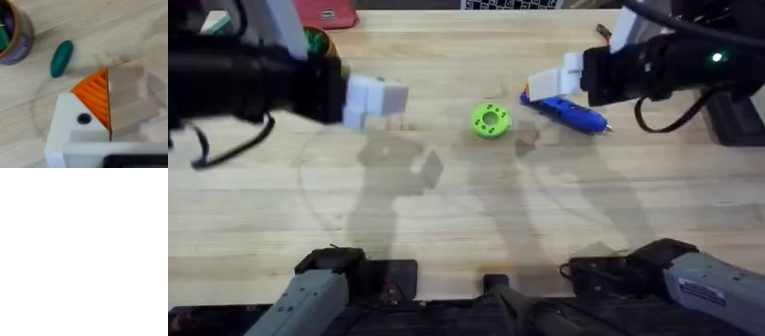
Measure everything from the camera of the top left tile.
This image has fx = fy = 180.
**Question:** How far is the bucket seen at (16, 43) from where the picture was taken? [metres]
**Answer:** 0.364 meters

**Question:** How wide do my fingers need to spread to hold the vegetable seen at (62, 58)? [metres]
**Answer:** 0.036 meters

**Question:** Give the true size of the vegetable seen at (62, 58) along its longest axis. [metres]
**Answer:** 0.091 meters

